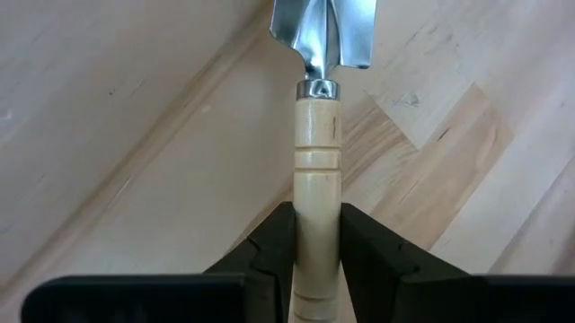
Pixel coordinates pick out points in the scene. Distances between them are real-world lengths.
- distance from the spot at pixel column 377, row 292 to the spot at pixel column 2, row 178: 14cm
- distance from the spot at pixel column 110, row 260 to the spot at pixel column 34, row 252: 3cm
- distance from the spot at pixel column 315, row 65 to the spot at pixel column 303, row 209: 5cm
